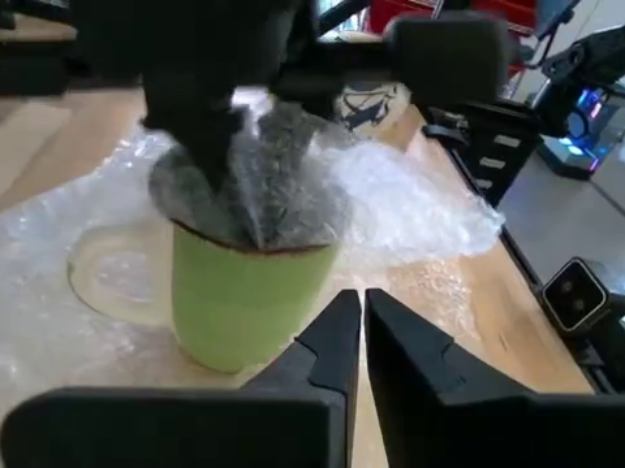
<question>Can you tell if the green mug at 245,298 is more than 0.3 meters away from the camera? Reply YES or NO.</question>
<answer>NO</answer>
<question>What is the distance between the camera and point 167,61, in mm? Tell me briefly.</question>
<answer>Seen from the camera, point 167,61 lies at a depth of 109 millimeters.</answer>
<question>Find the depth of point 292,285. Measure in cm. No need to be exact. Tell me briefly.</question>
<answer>Looking through the camera, point 292,285 is about 17 centimeters away.</answer>
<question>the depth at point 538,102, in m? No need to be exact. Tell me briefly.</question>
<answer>Point 538,102 has a depth from the camera of 0.69 meters.</answer>
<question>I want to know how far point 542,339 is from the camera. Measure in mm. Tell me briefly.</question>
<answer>Measured from the camera, point 542,339 is 311 millimeters away.</answer>
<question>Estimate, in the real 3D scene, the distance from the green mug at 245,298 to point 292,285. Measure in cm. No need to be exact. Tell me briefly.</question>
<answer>The estimated distance from point 292,285 to the green mug at 245,298 is 2 centimeters.</answer>
